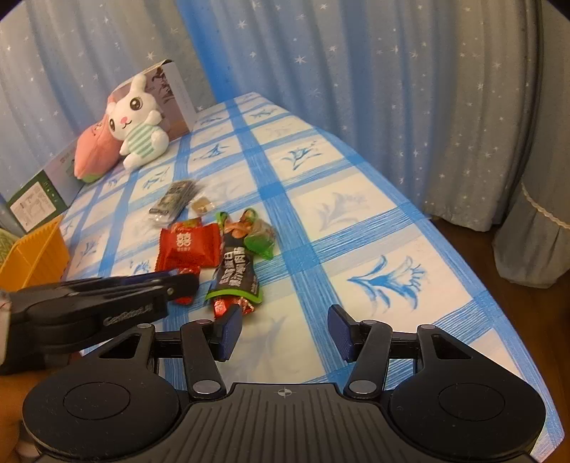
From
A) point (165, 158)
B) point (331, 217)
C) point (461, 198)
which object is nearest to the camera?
point (331, 217)

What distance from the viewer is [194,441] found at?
39 millimetres

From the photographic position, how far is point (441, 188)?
100.3 centimetres

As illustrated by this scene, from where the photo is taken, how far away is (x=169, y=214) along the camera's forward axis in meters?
0.303

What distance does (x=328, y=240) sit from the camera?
0.233 metres

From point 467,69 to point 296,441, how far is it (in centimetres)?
105.6

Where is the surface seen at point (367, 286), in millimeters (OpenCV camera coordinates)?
(62, 30, 192)

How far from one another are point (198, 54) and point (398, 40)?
1.934 feet

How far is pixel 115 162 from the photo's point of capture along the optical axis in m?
0.573

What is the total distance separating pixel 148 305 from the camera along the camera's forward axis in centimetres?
13.6

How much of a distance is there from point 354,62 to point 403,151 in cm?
38.5

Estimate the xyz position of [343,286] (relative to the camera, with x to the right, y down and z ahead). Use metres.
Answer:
(0.045, 0.030, 0.198)

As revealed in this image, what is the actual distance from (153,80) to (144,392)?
1.981 ft

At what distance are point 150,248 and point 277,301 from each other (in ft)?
0.608

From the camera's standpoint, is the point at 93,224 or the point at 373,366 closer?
the point at 373,366

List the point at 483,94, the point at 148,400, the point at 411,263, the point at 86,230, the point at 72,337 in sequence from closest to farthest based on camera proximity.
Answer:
the point at 148,400 < the point at 72,337 < the point at 411,263 < the point at 86,230 < the point at 483,94

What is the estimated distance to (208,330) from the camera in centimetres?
9.4

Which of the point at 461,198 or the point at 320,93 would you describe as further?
the point at 461,198

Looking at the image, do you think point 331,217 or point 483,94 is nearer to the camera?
point 331,217

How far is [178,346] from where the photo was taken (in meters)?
0.084

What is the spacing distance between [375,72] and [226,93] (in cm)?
45.6

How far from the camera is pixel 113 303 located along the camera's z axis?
0.367 feet

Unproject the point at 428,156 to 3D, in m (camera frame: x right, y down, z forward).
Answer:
(0.548, -0.344, 0.867)
